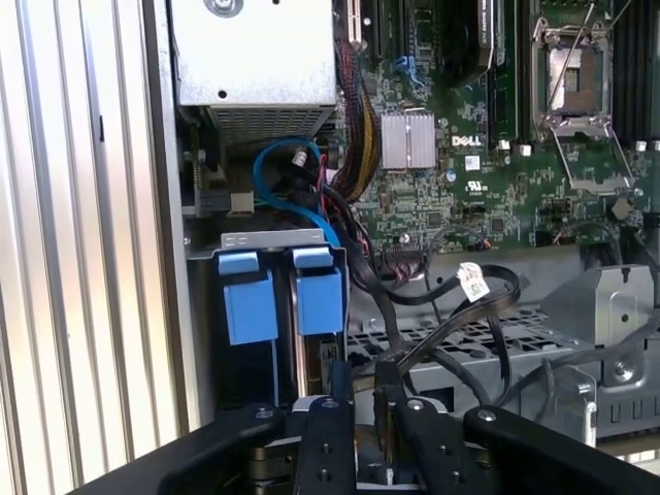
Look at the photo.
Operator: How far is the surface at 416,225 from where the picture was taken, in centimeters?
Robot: Somewhere near 33.1 centimeters.
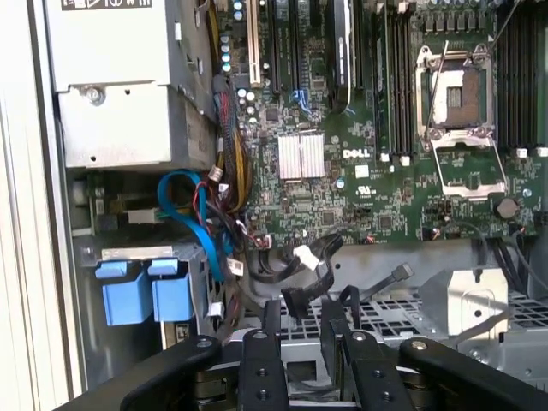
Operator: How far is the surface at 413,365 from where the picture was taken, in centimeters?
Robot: Somewhere near 10.2 centimeters.
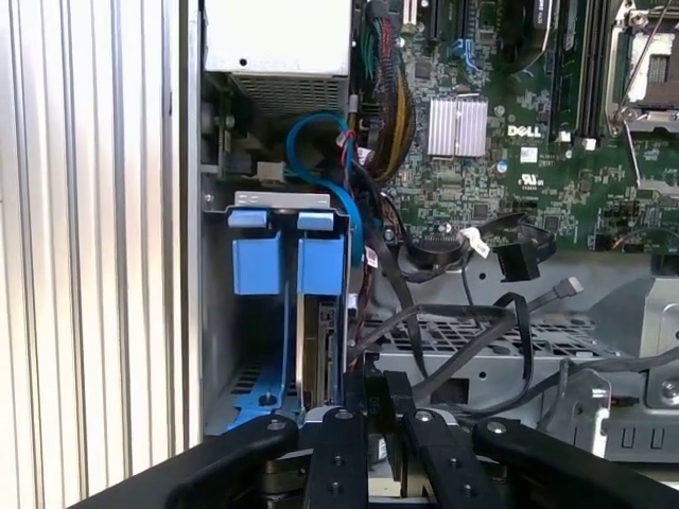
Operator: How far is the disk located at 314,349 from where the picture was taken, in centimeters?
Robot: Somewhere near 20.7 centimeters.
